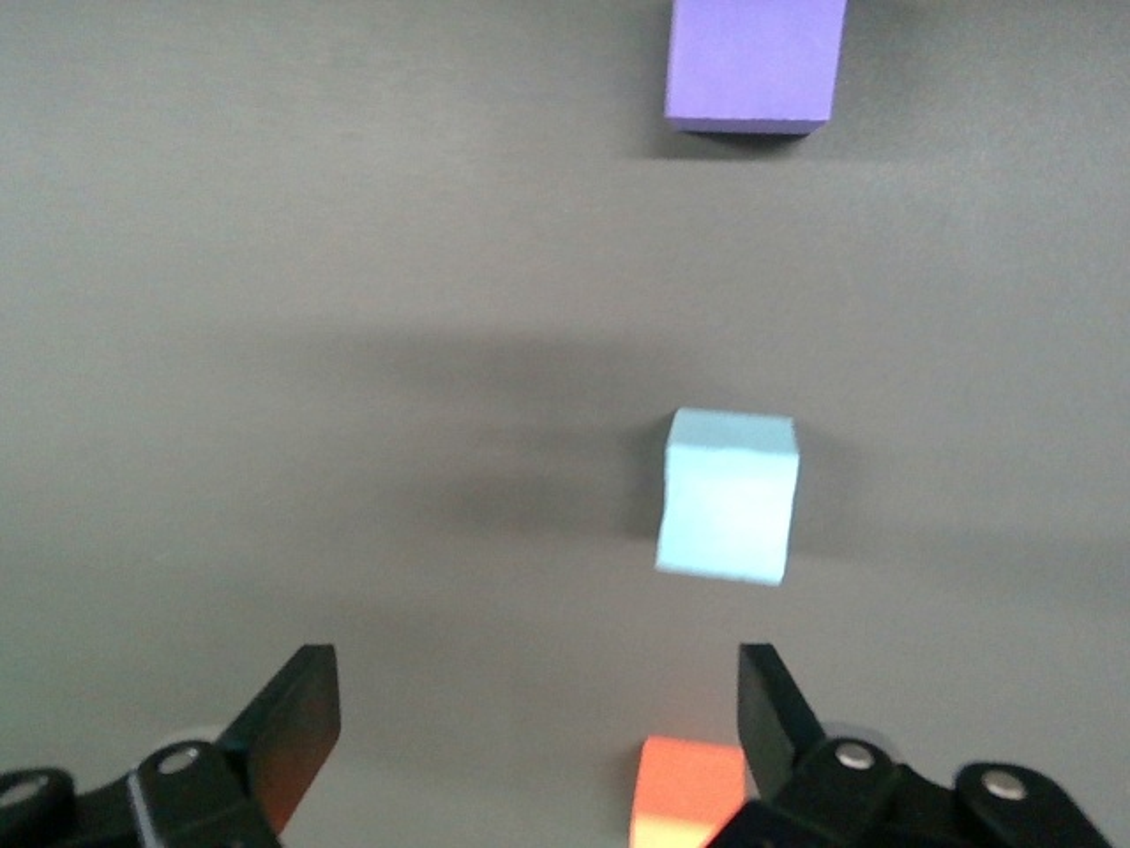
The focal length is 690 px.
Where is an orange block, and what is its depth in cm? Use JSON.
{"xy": [694, 787], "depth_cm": 39.8}
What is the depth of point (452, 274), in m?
0.36
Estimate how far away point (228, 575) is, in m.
0.46
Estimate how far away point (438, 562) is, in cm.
42.3
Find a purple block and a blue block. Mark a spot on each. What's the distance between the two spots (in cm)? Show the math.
Purple block: at (749, 64), depth ≈ 25.6 cm
Blue block: at (728, 495), depth ≈ 30.8 cm
Difference in the image plane ≈ 16.8 cm
Depth difference = 30.8 − 25.6 = 5.2 cm
Distance = √(difference in the image plane² + depth difference²) = √(16.8² + 5.2²) = 17.6 cm
